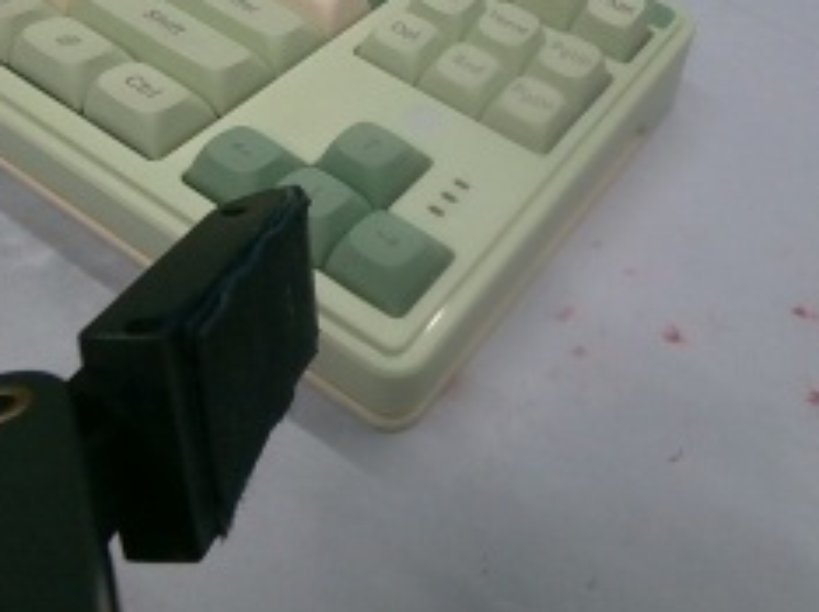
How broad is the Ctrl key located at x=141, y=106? 0.9 inches, roughly.
